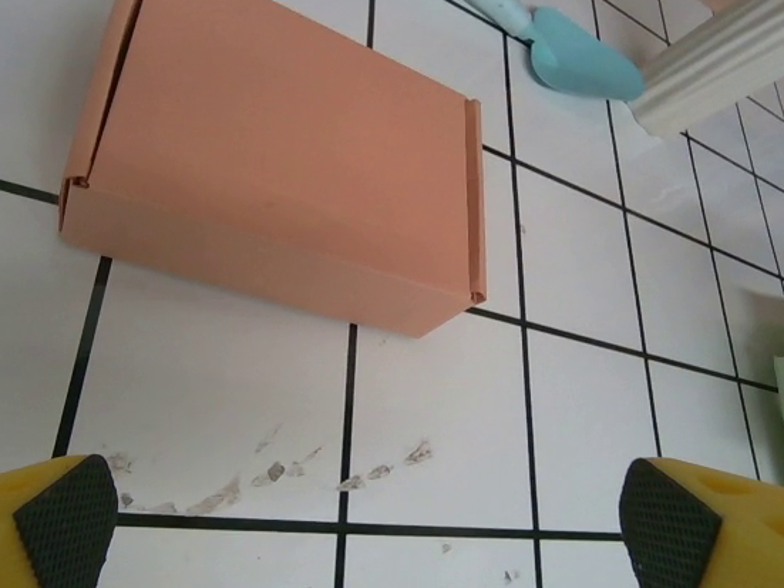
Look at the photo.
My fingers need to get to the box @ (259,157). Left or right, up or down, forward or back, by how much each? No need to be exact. left: 4 centimetres, up: 2 centimetres, forward: 12 centimetres
